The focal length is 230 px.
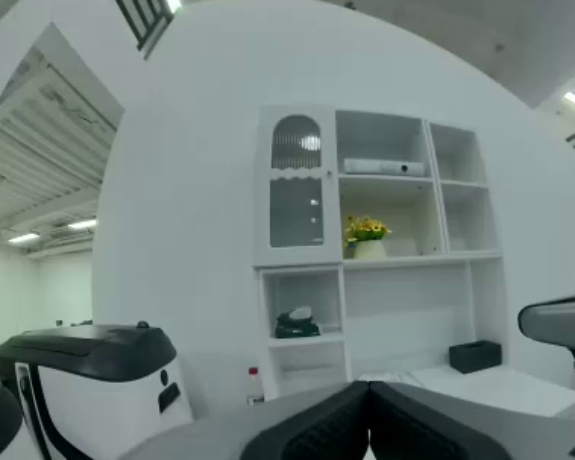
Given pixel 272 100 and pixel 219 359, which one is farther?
pixel 272 100

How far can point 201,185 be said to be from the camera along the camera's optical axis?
1205mm

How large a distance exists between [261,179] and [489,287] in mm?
1069

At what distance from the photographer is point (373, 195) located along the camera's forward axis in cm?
94.0

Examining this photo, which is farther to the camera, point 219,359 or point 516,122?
point 516,122

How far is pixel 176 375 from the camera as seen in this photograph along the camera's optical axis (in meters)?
0.77

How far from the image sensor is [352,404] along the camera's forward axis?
0.07 m

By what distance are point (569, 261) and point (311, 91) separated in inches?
79.35

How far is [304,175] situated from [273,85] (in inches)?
32.97

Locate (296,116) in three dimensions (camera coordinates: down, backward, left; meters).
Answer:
(-0.458, -0.922, -0.018)

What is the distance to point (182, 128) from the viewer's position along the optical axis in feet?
4.37

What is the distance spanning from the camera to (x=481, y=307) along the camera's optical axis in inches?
30.30

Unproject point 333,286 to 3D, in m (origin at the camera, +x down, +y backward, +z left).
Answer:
(0.241, -0.955, -0.188)

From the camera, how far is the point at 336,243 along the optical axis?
2.480ft

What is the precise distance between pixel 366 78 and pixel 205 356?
175.4cm

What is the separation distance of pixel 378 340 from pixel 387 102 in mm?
1321

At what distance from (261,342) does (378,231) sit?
56.6 centimetres

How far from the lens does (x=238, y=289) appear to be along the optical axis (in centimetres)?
103.8

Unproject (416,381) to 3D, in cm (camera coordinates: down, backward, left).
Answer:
(60.1, -67.4, -47.6)

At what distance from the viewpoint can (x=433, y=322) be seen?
0.84 metres
